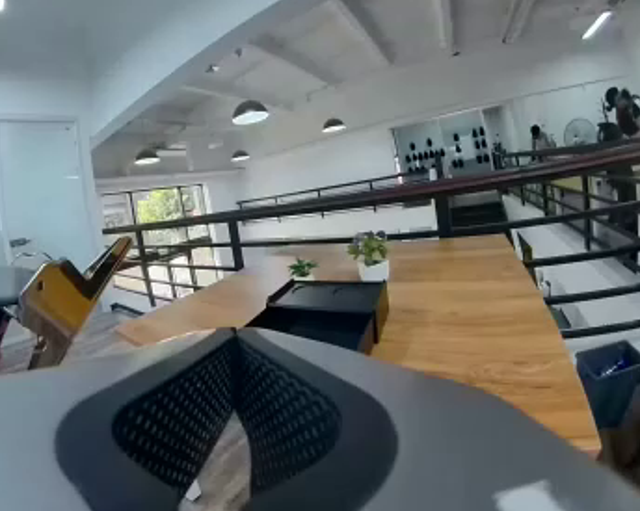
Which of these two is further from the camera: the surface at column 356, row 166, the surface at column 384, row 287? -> The surface at column 356, row 166
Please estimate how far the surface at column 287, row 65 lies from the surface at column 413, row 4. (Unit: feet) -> About 8 feet
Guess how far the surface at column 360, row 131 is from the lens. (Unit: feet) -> About 20 feet
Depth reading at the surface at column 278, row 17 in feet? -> About 4 feet
